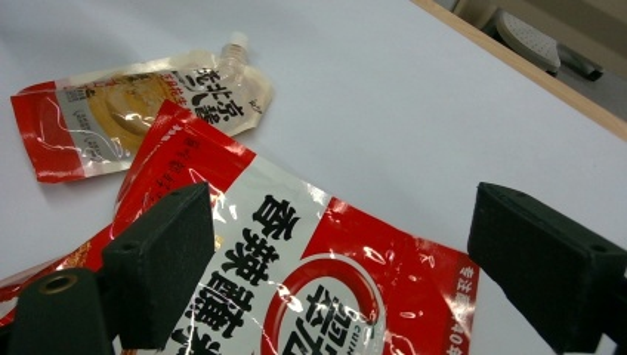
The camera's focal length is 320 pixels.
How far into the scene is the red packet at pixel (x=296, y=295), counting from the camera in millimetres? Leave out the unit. 174
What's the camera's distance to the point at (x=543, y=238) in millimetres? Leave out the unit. 72
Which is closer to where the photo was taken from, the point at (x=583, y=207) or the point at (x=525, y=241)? point at (x=525, y=241)
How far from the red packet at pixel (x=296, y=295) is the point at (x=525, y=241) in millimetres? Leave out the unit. 124
